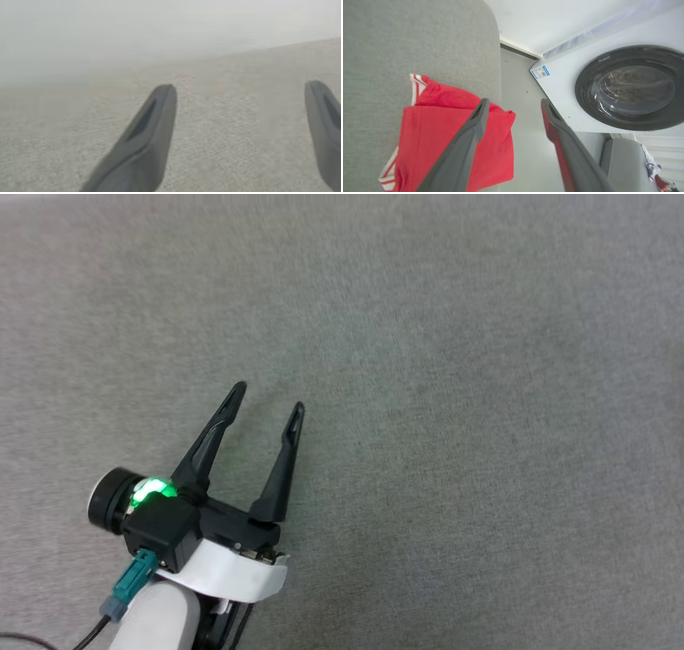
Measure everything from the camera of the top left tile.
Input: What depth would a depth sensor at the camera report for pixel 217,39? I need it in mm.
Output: 606 millimeters
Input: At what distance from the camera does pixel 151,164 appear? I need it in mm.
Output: 91 millimeters
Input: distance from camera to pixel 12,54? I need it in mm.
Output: 502 millimeters
